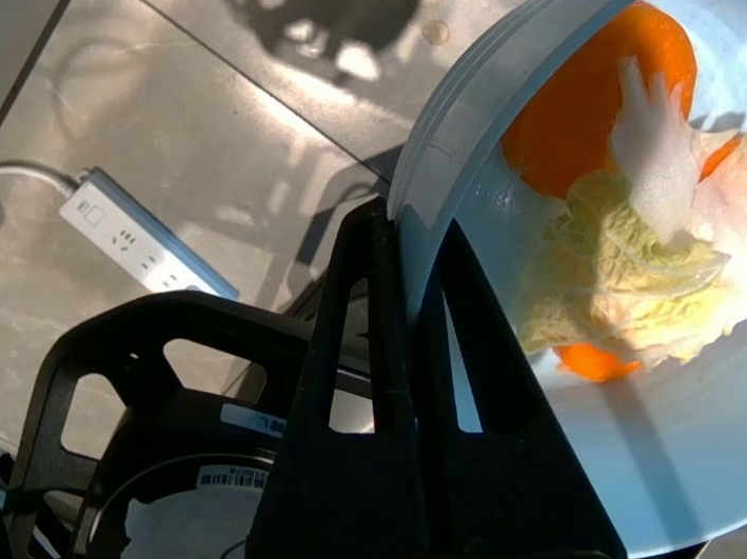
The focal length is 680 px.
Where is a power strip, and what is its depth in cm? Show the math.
Location: (101, 210)
Endpoints: (128, 273), (168, 228)
Span in the image = sqrt((168 - 128)^2 + (273 - 228)^2) = 60 px
Actual span ≈ 6.5 cm
Depth = focal length * actual span / span in the image = 680 * 6.5 / 60 = 73.7 cm
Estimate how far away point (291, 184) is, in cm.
71.9
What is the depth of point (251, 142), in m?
0.700
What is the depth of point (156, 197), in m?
0.731
